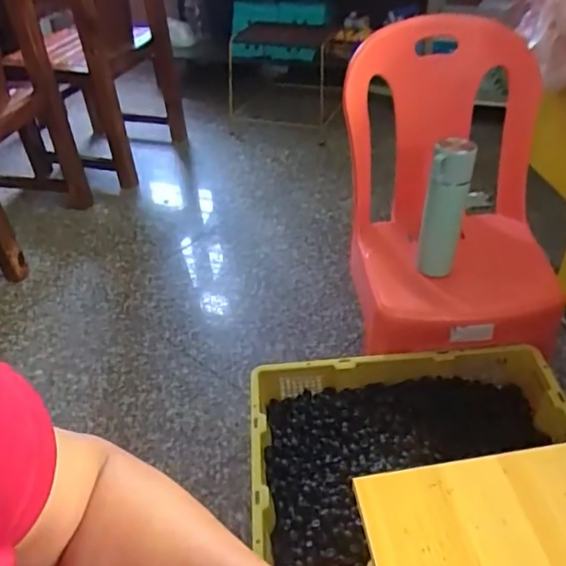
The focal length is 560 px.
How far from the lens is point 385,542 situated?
0.416 metres

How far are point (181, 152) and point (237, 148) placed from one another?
0.692ft

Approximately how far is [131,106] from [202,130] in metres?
0.504

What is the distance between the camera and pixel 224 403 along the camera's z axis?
46.86 inches

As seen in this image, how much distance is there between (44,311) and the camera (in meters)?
1.404

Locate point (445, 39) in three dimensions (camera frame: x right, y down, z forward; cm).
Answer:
(27.4, -41.0, 94.8)

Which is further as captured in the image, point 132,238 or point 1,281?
point 132,238

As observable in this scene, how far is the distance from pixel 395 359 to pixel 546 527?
1.714ft

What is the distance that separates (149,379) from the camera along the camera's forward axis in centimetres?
124.3

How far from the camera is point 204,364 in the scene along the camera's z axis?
1.266 meters

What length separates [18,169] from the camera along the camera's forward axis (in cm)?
210.6

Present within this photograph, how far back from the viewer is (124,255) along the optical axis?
5.195ft

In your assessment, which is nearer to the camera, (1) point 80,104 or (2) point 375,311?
(2) point 375,311

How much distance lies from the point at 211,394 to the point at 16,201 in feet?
3.648

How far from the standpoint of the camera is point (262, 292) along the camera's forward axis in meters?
1.439

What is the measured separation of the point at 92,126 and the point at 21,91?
50.1 centimetres

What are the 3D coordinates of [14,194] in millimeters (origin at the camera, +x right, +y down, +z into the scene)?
(-865, -284, 1811)

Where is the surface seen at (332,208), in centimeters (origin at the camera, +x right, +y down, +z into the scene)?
(15.3, -22.8, 172.3)

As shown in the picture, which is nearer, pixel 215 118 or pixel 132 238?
pixel 132 238

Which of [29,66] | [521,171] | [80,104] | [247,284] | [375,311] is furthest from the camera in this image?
[80,104]

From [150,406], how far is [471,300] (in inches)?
26.84

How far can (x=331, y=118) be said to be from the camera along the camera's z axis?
194.3 cm

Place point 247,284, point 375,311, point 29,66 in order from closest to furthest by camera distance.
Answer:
point 375,311
point 247,284
point 29,66
